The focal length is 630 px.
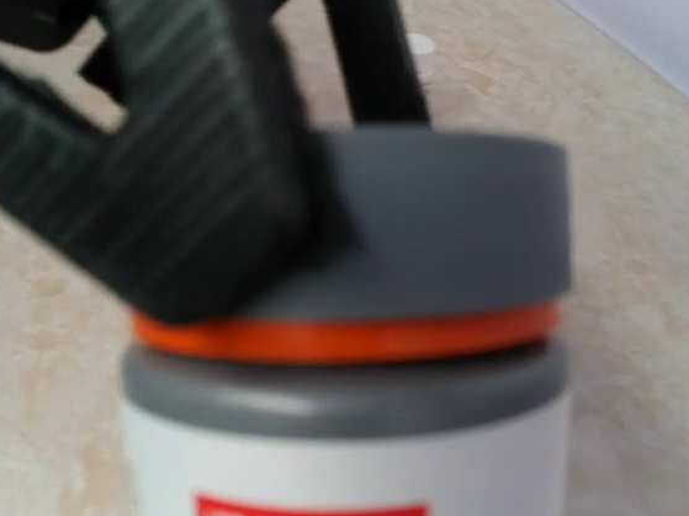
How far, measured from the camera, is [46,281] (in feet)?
1.14

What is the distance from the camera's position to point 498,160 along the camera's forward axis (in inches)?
1.98

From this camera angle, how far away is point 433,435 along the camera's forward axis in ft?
0.16

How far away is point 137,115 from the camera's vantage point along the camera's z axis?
4.1 cm

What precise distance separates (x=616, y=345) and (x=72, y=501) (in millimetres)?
315

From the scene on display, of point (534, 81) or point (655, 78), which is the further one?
point (655, 78)

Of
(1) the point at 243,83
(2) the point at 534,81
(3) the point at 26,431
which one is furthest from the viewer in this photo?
(2) the point at 534,81

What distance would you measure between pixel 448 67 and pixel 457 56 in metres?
0.02

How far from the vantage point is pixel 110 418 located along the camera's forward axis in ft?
0.99

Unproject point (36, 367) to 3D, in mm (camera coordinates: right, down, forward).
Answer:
(-166, 58, 314)

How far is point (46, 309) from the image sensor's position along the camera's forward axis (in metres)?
0.34

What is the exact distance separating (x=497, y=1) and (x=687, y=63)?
202 millimetres

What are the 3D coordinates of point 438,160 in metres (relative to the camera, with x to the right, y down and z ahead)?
(0.007, -0.007, 0.047)

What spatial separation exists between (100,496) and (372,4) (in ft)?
0.87

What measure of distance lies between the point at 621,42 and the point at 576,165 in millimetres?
255

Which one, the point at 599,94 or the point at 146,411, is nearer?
the point at 146,411

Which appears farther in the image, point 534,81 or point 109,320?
point 534,81

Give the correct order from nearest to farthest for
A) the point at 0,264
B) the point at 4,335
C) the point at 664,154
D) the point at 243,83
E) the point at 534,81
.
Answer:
1. the point at 243,83
2. the point at 4,335
3. the point at 0,264
4. the point at 664,154
5. the point at 534,81

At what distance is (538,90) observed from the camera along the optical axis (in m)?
0.52

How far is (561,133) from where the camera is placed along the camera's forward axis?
485mm

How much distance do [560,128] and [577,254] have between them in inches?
5.21

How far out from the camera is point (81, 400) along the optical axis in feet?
1.00

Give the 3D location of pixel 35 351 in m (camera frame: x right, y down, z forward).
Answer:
(-0.169, 0.051, 0.320)
